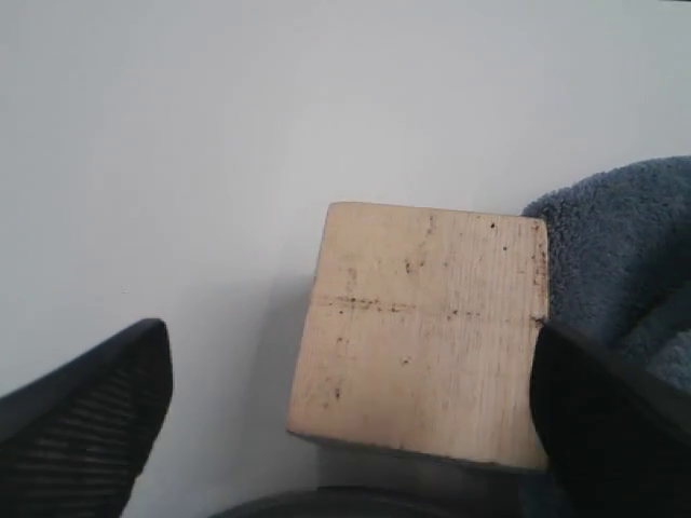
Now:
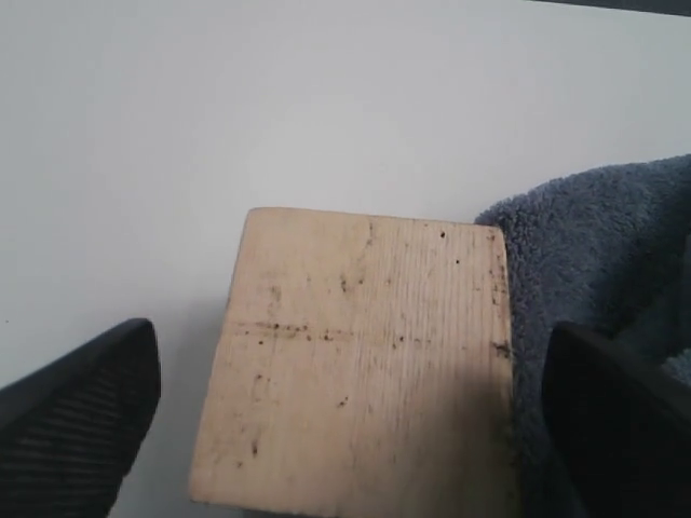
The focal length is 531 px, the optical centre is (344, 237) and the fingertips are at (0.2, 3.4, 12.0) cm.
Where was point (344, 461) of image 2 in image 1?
[407, 406]
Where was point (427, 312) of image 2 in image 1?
[477, 290]
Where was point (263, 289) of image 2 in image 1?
[342, 270]
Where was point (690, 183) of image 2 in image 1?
out of view
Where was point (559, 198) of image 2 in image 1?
[600, 191]
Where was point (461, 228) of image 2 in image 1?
[509, 219]
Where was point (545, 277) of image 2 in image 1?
[584, 262]
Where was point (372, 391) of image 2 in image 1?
[430, 353]
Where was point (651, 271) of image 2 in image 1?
[685, 257]
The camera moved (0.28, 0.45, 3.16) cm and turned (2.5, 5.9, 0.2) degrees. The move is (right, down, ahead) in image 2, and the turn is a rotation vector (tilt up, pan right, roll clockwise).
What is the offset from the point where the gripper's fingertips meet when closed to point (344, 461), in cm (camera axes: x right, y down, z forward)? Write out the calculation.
In image 1: (407, 406)
Lens distortion: small
With the camera's turn undone = (407, 406) rotated by (-2.5, -5.9, -0.2) degrees = (353, 430)
Shift in y = 430 - 461 = -31 px
Pixels from centre = 430 - 237 = 193 px
Depth = (focal length * move down - pixels from centre * move ahead) / shift = (531 * 0.45 - 193 * 3.16) / (-31) = (238.95 - 609.88) / (-31) = -370.93 / (-31) = 12.0 cm
Right of the camera = (x - centre x) * depth / focal length = (344 - 344) * 12.0 / 531 = 0.0 cm
Down from the camera = (y - centre y) * depth / focal length = (461 - 237) * 12.0 / 531 = 5.1 cm
Offset = (right, down, depth) - fingertips = (0.0, 5.1, 12.0) - (0.2, 3.4, 12.0) = (-0.2, 1.7, 0.0) cm
Between the fingers? maybe
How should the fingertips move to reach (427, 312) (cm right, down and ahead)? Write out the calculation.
In image 1: (477, 290)
Lens distortion: small
With the camera's turn undone = (477, 290) rotated by (-2.5, -5.9, -0.2) degrees = (421, 312)
Shift in x = 421 - 427 = -6 px, too small to triangulate
Estimated depth: about 12.7 cm
Right of the camera = (x - centre x) * depth / focal length = (427 - 344) * 12.7 / 531 = 2.0 cm
Down from the camera = (y - centre y) * depth / focal length = (312 - 237) * 12.7 / 531 = 1.8 cm
Offset = (right, down, depth) - fingertips = (2.0, 1.8, 12.7) - (0.2, 3.4, 12.0) = (1.8, -1.6, 0.7) cm
Between the fingers? maybe
